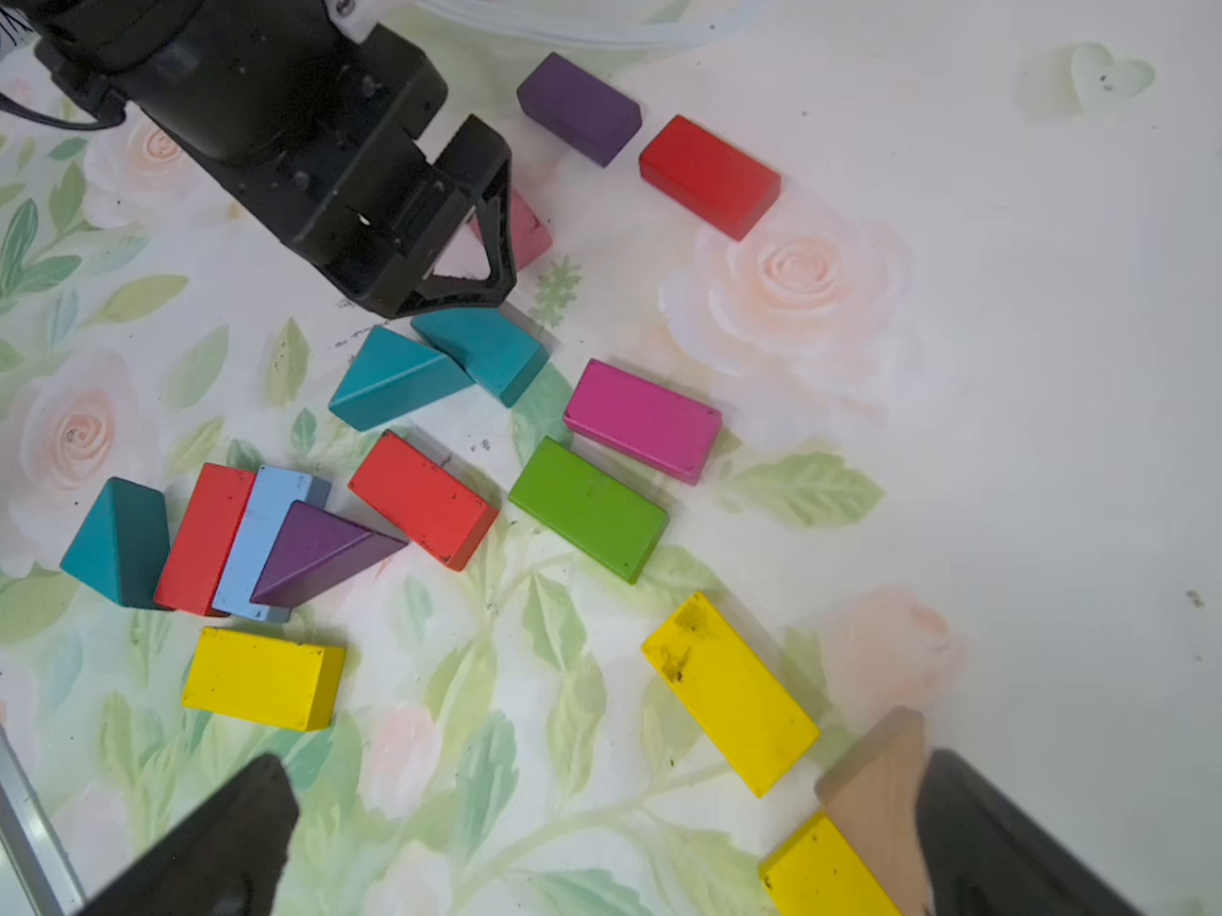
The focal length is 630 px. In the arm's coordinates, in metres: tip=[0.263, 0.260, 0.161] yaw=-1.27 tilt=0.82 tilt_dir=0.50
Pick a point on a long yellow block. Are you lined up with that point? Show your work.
Long yellow block: pixel (841, 913)
Where the gripper would land, going straight down: (684, 710)
Gap right in the image ≈ 0.046 m
Gap up in the image ≈ -0.053 m
Image right, in the arm's axes = (cos(yaw), sin(yaw)) = (cos(-1.27), sin(-1.27)) = (0.296, -0.955)
Image up, in the arm's axes = (-sin(yaw), cos(yaw)) = (0.955, 0.296)
Move = gap right × image right + gap up × image up = 0.046 × (0.296, -0.955) + (-0.053) × (0.955, 0.296) = (-0.037, -0.060) m
Target = tip + move = (0.263, 0.260) + (-0.037, -0.060) = (0.226, 0.200) m
Length of the move = √((-0.037)² + (-0.060)²) = 0.070 m
Lined up (within 0.02 m)? 0.070 ≥ 0.02, so no
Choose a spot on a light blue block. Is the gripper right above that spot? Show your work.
Light blue block: pixel (281, 489)
Where the gripper would land, going straight down: (684, 710)
Gap right in the image ≈ -0.173 m
Gap up in the image ≈ 0.079 m
Image right, in the arm's axes = (cos(yaw), sin(yaw)) = (cos(-1.27), sin(-1.27)) = (0.296, -0.955)
Image up, in the arm's axes = (-sin(yaw), cos(yaw)) = (0.955, 0.296)
Move = gap right × image right + gap up × image up = -0.173 × (0.296, -0.955) + 0.079 × (0.955, 0.296) = (0.024, 0.189) m
Target = tip + move = (0.263, 0.260) + (0.024, 0.189) = (0.287, 0.449) m
Length of the move = √(0.024² + 0.189²) = 0.191 m
Lined up (within 0.02 m)? 0.191 ≥ 0.02, so no
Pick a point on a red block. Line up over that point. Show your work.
Red block: pixel (703, 174)
Where the gripper would land, going straight down: (684, 710)
Gap right in the image ≈ 0.015 m
Gap up in the image ≈ 0.208 m
Image right, in the arm's axes = (cos(yaw), sin(yaw)) = (cos(-1.27), sin(-1.27)) = (0.296, -0.955)
Image up, in the arm's axes = (-sin(yaw), cos(yaw)) = (0.955, 0.296)
Move = gap right × image right + gap up × image up = 0.015 × (0.296, -0.955) + 0.208 × (0.955, 0.296) = (0.203, 0.047) m
Target = tip + move = (0.263, 0.260) + (0.203, 0.047) = (0.466, 0.307) m
Length of the move = √(0.203² + 0.047²) = 0.208 m
Lined up before moving (within 0.02 m)? 0.208 ≥ 0.02, so no
